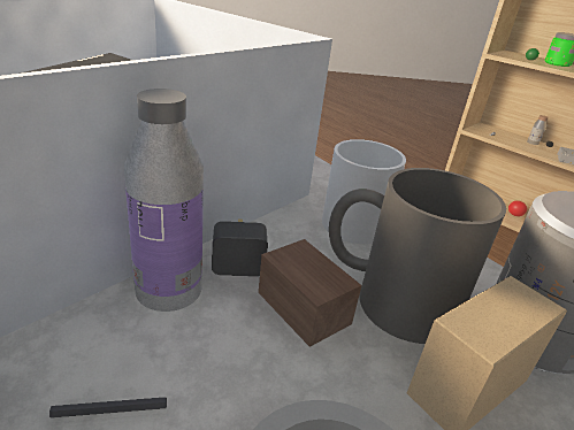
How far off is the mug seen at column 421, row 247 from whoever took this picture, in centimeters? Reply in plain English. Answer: The mug seen at column 421, row 247 appears at a camera distance of 29 cm.
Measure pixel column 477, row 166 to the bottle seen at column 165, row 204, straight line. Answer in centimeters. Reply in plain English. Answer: distance from pixel column 477, row 166 to the bottle seen at column 165, row 204 is roughly 197 cm
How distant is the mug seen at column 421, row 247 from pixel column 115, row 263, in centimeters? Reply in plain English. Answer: Measured point to point, pixel column 115, row 263 and the mug seen at column 421, row 247 are 23 cm apart.
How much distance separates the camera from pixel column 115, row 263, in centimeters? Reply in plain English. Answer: From the lens, pixel column 115, row 263 is about 34 cm away.
